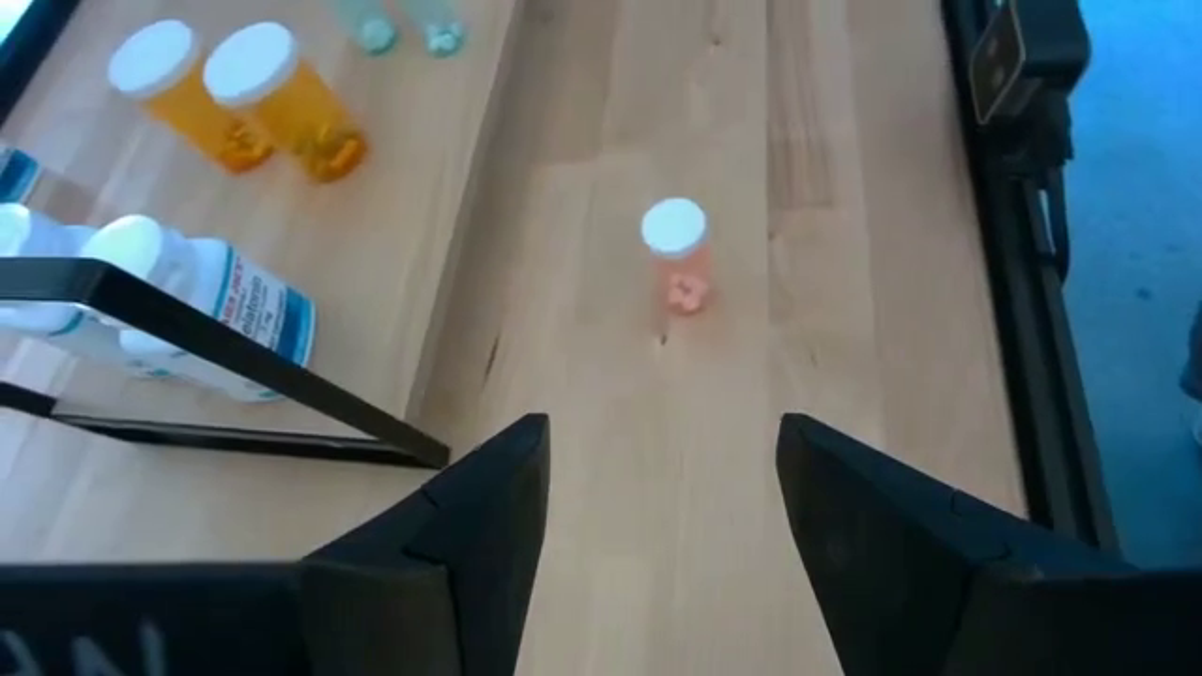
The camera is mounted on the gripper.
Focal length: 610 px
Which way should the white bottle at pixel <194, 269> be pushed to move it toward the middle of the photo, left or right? right
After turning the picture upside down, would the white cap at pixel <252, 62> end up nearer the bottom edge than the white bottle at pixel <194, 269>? yes
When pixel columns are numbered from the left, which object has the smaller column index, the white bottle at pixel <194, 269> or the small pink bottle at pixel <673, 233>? the white bottle
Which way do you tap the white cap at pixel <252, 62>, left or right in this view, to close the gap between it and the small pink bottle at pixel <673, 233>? right
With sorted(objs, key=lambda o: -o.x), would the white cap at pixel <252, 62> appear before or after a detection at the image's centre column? after
